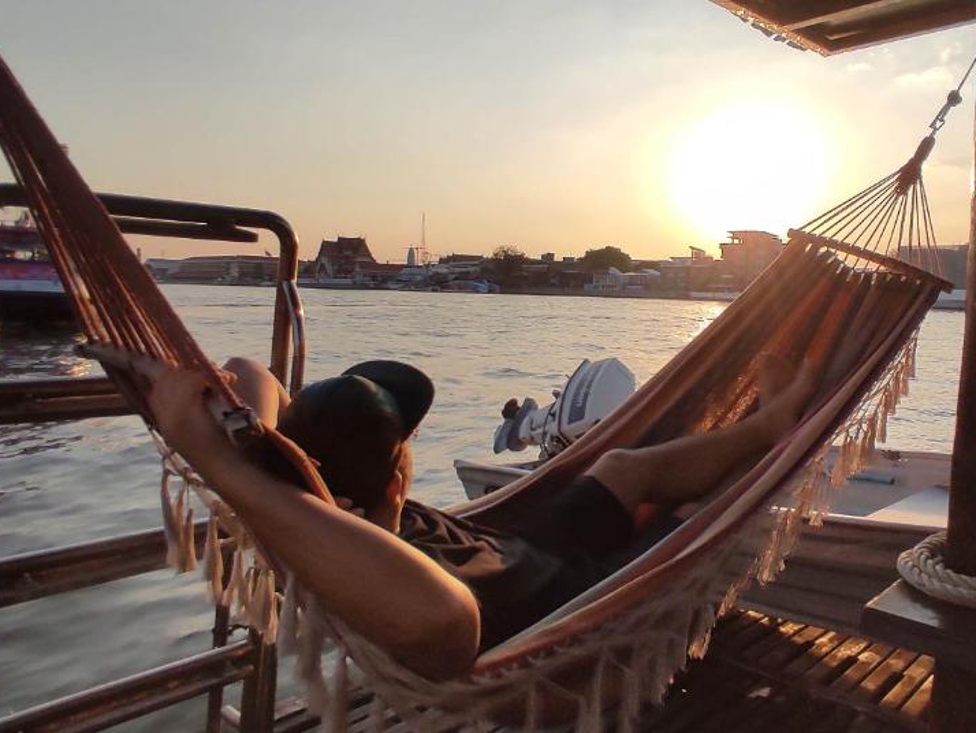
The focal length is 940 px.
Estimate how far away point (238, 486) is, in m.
1.27
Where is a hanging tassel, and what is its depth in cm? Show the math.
Pixel: (312, 658)
Edges: (309, 602), (317, 714)
Apparent size = √((317 − 309)² + (714 − 602)²) = 112 px
Real size ≈ 15.7 cm
Depth = focal length × real size ÷ apparent size = 940 × 15.7 ÷ 112 = 131.8 cm
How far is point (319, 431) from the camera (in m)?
1.47
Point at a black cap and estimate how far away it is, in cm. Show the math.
Pixel: (358, 425)
Edges: (279, 473), (417, 371)
Apparent size = √((417 − 279)² + (473 − 371)²) = 172 px
Real size ≈ 27.2 cm
Depth = focal length × real size ÷ apparent size = 940 × 27.2 ÷ 172 = 148.7 cm
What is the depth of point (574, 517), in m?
2.09
